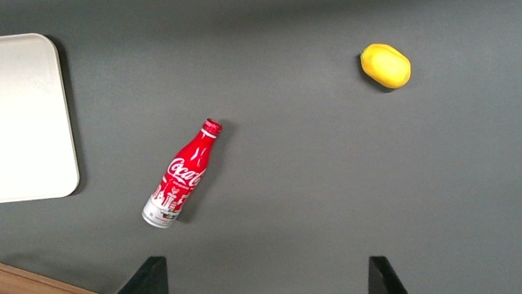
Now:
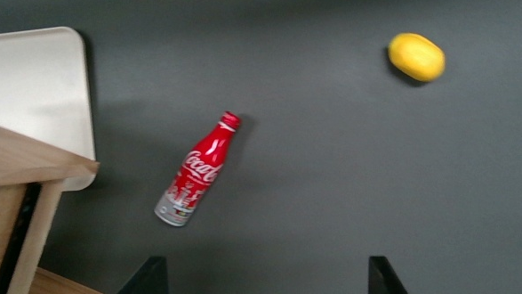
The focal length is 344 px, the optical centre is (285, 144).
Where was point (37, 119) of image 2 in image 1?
[12, 128]
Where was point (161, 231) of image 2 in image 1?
[148, 232]
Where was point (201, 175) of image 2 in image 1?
[186, 181]
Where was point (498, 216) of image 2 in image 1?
[456, 206]
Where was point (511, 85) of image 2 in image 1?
[469, 90]
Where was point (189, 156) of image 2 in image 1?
[174, 163]
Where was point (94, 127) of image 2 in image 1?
[74, 135]
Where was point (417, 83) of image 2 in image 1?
[386, 89]
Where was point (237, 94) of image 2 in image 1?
[217, 101]
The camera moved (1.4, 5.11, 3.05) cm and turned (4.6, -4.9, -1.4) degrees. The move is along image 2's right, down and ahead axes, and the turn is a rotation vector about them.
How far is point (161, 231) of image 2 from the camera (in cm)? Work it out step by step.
Match in image 1: (148, 232)
Lens distortion: small
Without the rotation = (148, 232) rotated by (-4.6, 4.9, 1.4) degrees = (176, 256)
Shift in y = 256 − 231 = 25 px
Pixels from centre = 256 − 144 = 112 px
Depth = (focal length × move down − pixels from centre × move ahead) ÷ shift = (344 × 5.11 − 112 × 3.05) ÷ 25 = (1757.84 − 341.6) ÷ 25 = 1416.24 ÷ 25 = 56.6 cm
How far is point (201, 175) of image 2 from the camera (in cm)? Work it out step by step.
Match in image 1: (186, 181)
Lens distortion: small
Without the rotation = (186, 181) rotated by (-4.6, 4.9, 1.4) degrees = (215, 206)
Shift in y = 206 − 175 = 31 px
Pixels from centre = 206 − 144 = 62 px
Depth = (focal length × move down − pixels from centre × move ahead) ÷ shift = (344 × 5.11 − 62 × 3.05) ÷ 31 = (1757.84 − 189.1) ÷ 31 = 1568.74 ÷ 31 = 50.6 cm
